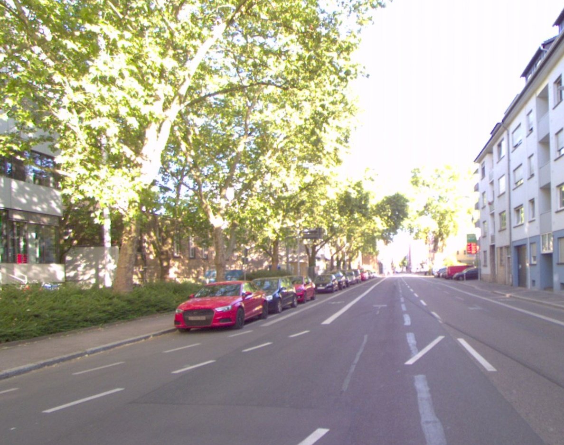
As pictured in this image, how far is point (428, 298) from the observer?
21.9 meters

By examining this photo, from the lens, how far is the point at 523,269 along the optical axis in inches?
1076

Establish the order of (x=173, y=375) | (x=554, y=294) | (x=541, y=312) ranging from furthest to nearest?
(x=554, y=294), (x=541, y=312), (x=173, y=375)

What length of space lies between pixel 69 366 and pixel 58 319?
10.9 ft

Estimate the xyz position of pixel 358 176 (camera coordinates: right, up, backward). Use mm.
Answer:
(6164, 3472, -33116)

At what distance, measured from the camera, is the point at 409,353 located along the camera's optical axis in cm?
801

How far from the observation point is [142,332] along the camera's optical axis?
1395 cm

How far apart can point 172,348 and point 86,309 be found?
4.36 metres

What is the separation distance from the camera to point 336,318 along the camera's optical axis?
580 inches

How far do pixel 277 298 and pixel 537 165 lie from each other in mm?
17884

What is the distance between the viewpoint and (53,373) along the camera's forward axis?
9.39 m

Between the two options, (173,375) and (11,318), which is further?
(11,318)

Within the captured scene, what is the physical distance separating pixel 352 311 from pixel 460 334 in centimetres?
725

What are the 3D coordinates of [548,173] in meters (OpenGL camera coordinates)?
(15.10, 2.93, -22.04)

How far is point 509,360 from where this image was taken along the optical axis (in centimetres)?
672

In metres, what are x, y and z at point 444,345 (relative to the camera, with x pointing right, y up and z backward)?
(3.54, -2.65, -8.60)

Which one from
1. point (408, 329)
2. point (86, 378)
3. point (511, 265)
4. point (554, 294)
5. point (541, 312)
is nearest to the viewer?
point (86, 378)

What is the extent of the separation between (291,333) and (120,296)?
6.75 meters

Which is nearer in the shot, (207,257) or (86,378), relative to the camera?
(86,378)

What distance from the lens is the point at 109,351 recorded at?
11.1 meters

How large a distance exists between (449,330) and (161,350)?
23.3 feet

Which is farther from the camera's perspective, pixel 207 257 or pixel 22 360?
pixel 207 257

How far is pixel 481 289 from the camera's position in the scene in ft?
98.2
